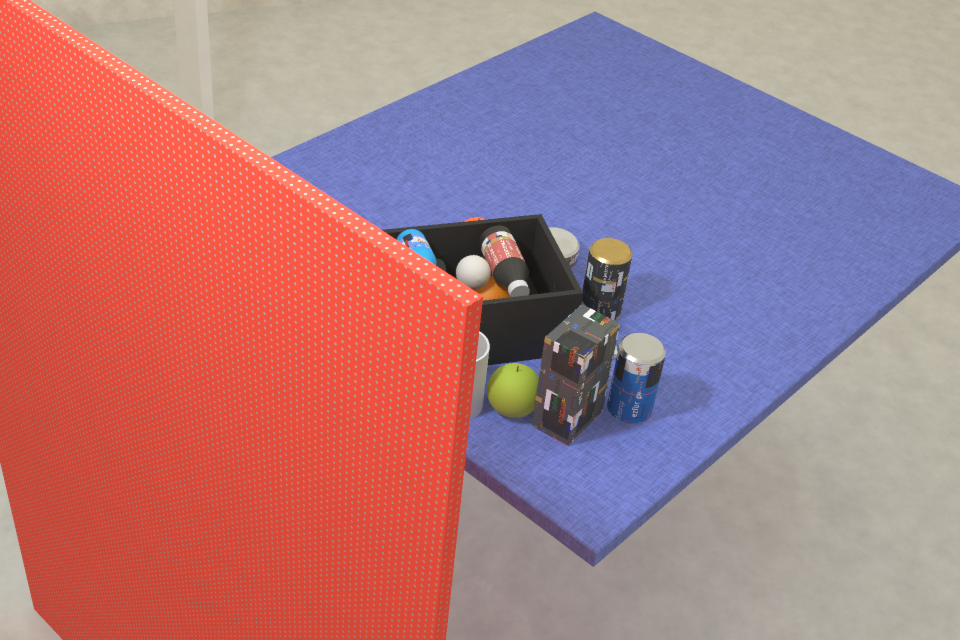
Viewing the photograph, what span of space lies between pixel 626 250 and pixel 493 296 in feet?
0.710

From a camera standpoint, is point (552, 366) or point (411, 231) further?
point (411, 231)

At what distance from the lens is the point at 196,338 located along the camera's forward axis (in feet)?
4.722

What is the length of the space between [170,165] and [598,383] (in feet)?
2.336

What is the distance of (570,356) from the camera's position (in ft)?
5.533

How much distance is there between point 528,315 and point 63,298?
0.644 metres

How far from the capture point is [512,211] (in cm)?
220.6

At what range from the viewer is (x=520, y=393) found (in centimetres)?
176.7

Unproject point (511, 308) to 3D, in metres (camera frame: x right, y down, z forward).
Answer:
(0.045, -0.017, 1.834)

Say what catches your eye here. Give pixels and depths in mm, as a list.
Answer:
- bottle (505, 260): 1892 mm

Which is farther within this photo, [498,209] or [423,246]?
[498,209]

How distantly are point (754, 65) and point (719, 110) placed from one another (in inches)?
75.81

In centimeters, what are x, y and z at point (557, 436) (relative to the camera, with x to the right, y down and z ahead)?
(10.9, 16.3, 178.2)

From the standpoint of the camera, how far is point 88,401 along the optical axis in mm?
1756

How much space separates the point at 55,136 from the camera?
1.465 m

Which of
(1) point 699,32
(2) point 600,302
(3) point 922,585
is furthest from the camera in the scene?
(1) point 699,32

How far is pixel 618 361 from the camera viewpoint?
177.6 centimetres

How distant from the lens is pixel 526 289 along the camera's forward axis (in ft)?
6.150
